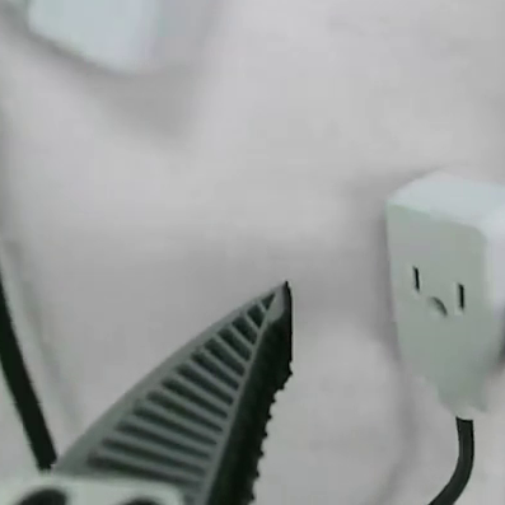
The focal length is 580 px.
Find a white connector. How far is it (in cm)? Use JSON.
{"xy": [468, 247], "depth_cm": 11.1}
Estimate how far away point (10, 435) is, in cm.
15.2
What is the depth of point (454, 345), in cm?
12.4
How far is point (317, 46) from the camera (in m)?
0.104
